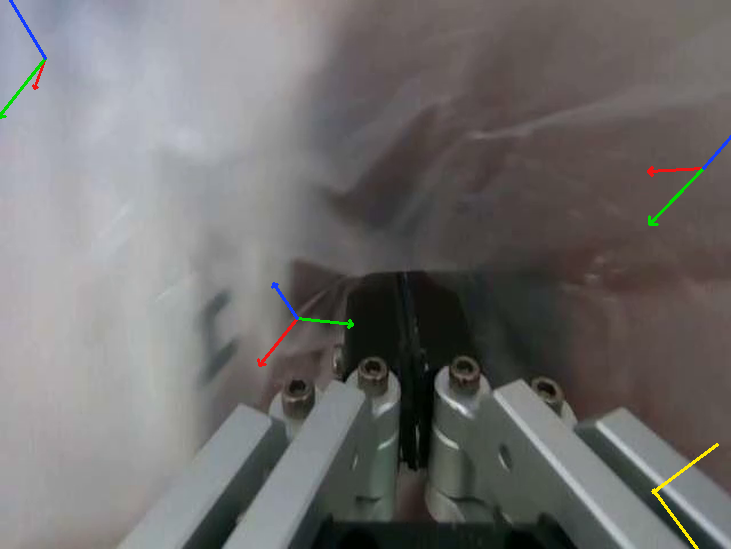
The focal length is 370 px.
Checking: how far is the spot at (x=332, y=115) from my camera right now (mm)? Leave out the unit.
158
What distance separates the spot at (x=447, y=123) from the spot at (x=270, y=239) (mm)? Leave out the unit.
86
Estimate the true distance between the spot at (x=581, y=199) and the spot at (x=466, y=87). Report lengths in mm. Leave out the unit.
58
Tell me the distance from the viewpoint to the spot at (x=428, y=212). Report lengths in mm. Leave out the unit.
159
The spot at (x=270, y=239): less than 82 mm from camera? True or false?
False
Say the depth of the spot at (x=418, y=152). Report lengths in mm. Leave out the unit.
153
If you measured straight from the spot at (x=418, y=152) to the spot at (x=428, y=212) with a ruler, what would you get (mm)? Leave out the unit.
19
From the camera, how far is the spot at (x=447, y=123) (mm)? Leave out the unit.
151
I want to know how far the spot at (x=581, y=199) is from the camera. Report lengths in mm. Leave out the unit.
153
